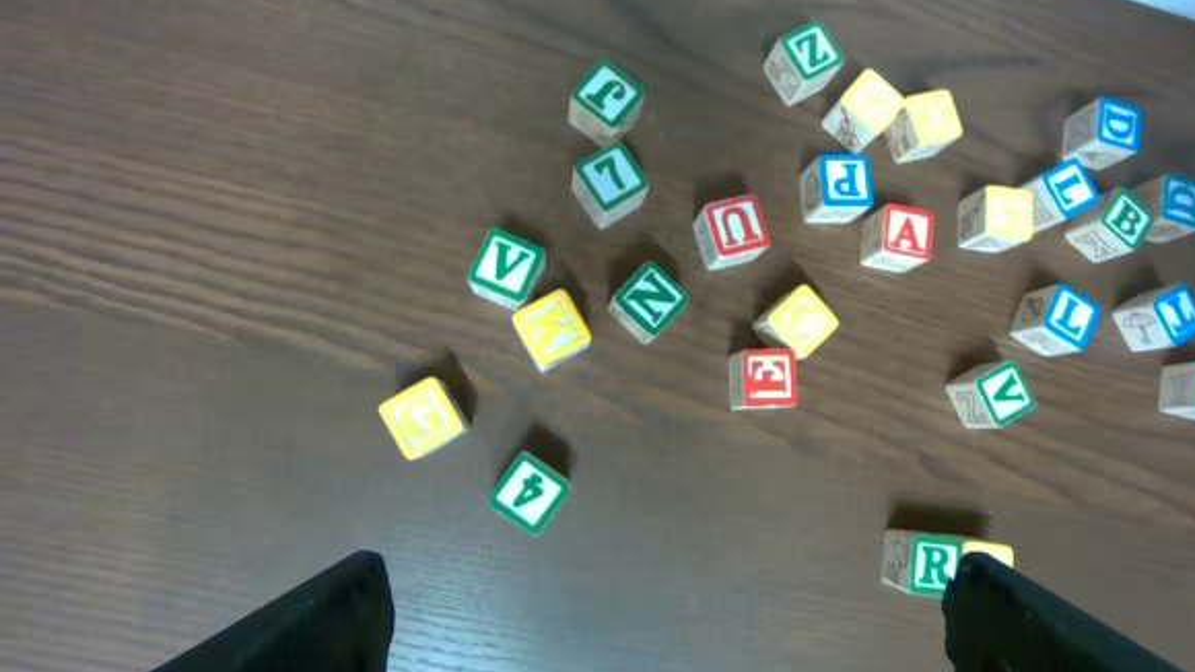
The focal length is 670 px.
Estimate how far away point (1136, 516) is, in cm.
41.1
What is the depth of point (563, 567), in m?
0.350
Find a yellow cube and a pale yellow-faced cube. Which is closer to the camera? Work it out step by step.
Yellow cube: at (423, 417), depth ≈ 31.9 cm
Pale yellow-faced cube: at (798, 322), depth ≈ 35.8 cm
Depths: 31.9 < 35.8
Closer to the camera: yellow cube
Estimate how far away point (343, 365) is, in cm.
34.4
